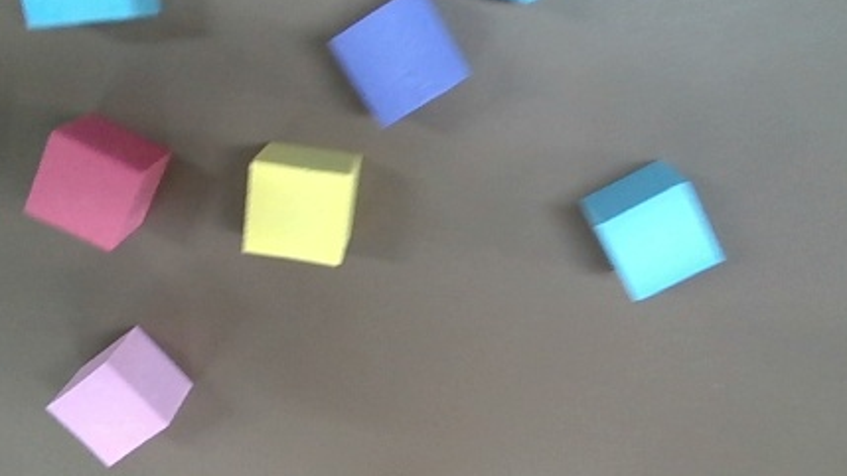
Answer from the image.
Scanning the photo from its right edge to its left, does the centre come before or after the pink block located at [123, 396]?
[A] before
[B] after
A
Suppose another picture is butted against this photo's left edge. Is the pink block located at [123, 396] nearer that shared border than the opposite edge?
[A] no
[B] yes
B
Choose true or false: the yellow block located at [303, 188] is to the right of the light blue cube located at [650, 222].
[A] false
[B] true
A
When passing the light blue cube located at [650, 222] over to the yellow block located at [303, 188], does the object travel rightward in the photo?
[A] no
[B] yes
A
